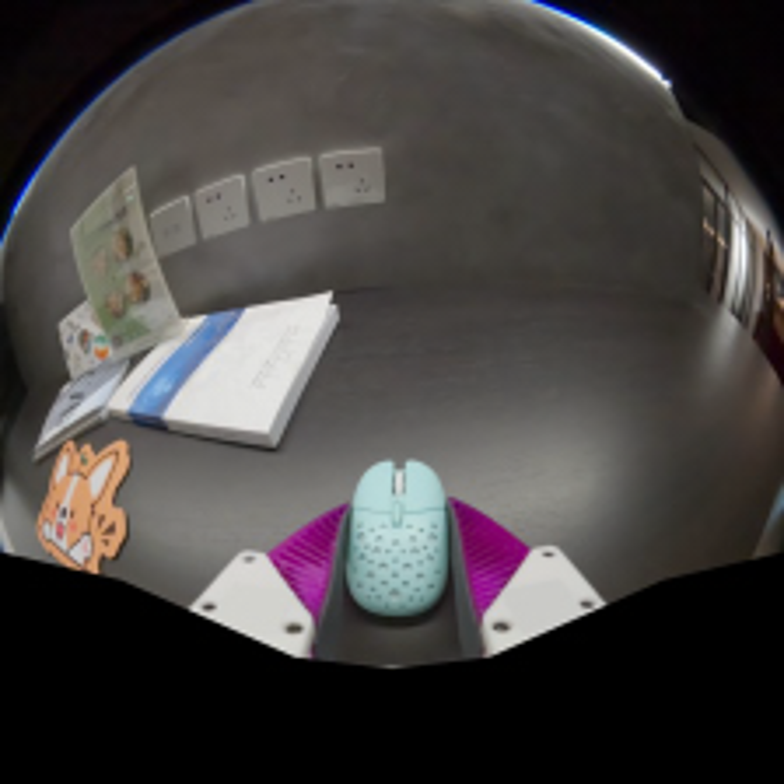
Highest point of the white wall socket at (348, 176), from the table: 22 centimetres
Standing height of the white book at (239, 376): 3 centimetres
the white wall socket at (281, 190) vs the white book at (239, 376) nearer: the white book
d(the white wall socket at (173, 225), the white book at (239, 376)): 33 centimetres
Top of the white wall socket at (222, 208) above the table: 23 centimetres
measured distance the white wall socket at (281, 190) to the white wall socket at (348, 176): 10 centimetres
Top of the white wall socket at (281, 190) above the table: 22 centimetres
